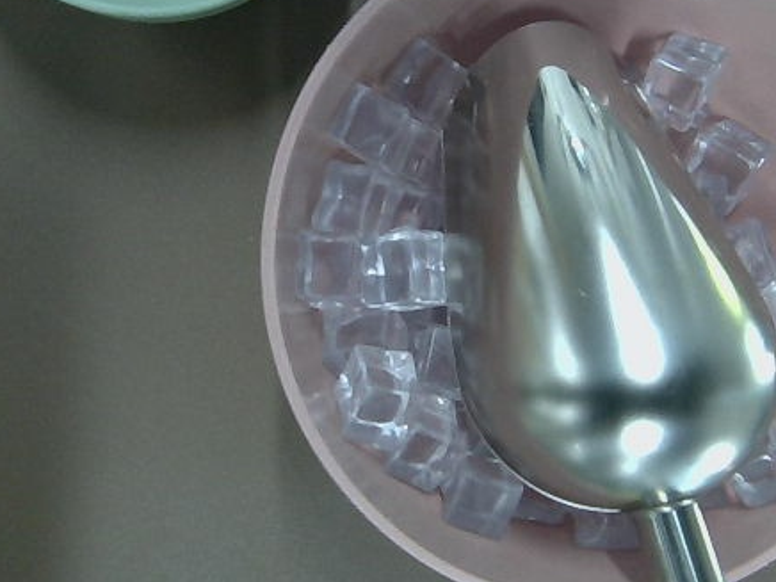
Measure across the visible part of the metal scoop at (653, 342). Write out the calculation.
True size ≈ 9.0 cm
Edge pixels: (493, 448), (750, 280)
Size in pixels = sqrt((750 - 493)^2 + (448 - 280)^2) = 307 px
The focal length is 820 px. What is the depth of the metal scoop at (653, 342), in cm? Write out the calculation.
Depth = focal length * true size / size in pixels = 820 * 9.0 / 307 = 24.0 cm
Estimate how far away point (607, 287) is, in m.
0.234
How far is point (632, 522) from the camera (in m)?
0.258
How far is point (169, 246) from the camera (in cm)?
31.0
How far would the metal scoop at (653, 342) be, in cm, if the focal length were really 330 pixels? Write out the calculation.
Depth = focal length * true size / size in pixels = 330 * 9.0 / 307 = 9.7 cm
